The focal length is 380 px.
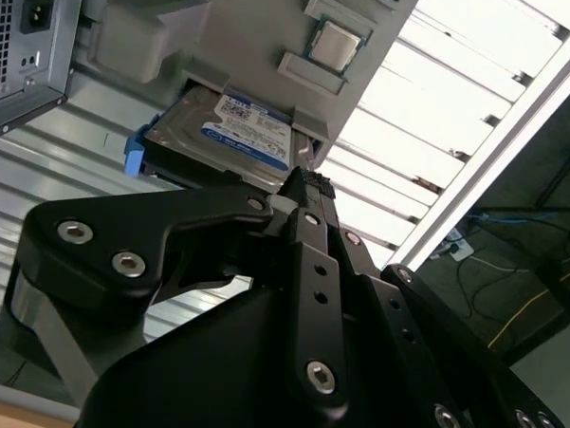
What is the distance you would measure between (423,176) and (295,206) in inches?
10.70

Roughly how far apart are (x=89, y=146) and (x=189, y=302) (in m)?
0.221

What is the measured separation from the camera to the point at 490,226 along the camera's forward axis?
133.2 cm

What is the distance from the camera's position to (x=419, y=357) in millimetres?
78

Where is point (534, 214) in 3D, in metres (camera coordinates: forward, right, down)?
(1.229, 0.820, 0.000)

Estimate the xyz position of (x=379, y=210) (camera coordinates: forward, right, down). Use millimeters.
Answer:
(394, 99, -4)

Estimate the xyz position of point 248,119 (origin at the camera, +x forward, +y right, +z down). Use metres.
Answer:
(0.276, -0.027, -0.070)

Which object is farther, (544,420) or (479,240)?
(479,240)

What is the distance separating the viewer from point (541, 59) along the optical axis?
31.0 centimetres

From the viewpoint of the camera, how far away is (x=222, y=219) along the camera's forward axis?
0.326ft

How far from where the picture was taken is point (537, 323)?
5.298 feet

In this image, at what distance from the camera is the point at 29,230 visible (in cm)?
6.9

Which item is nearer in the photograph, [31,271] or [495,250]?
[31,271]

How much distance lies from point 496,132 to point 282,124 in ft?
0.660

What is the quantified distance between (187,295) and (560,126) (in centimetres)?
124.3

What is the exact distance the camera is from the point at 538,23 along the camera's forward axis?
0.296 metres

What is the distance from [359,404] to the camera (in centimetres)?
7.0

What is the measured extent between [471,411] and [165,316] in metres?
0.460

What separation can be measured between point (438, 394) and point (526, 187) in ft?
4.676

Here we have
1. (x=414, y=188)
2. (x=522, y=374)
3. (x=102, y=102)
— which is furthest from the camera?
(x=522, y=374)

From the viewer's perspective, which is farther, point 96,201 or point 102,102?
point 102,102

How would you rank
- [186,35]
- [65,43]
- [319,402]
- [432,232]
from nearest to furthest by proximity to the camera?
[319,402] → [186,35] → [65,43] → [432,232]

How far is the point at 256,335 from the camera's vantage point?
7.6 cm
